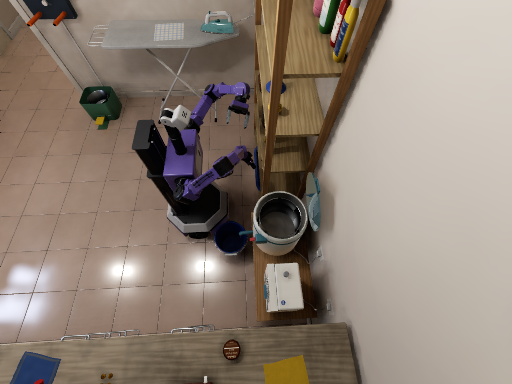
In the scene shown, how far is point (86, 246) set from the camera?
2075 millimetres

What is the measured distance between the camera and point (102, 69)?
8.481ft

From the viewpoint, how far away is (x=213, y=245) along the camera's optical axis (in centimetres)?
209.7

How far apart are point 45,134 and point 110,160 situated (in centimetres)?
85.5

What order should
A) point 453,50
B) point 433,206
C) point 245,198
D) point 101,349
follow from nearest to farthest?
point 453,50 → point 433,206 → point 101,349 → point 245,198

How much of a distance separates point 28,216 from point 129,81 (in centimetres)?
168.3

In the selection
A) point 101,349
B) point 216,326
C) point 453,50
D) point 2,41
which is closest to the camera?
point 453,50

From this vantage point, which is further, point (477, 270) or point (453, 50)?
point (453, 50)

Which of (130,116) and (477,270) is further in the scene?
(130,116)

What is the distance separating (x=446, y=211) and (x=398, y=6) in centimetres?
56.0

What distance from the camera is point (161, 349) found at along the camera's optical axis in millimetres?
1005

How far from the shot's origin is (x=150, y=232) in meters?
2.141

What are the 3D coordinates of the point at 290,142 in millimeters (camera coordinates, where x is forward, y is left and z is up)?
(1620, -230, 330)

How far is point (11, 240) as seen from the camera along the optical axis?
2090 mm

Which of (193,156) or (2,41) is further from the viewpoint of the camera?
(2,41)

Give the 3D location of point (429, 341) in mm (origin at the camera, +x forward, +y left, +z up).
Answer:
(596, -426, -367)

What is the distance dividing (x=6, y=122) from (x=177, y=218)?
2475 millimetres

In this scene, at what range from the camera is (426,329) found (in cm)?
60.4

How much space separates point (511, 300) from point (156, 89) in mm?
3224

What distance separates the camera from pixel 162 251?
2.066 metres

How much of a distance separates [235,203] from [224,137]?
2.645 feet

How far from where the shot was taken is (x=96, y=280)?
1950 millimetres

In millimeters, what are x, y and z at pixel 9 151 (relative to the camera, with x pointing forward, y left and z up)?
(2516, 2555, 420)
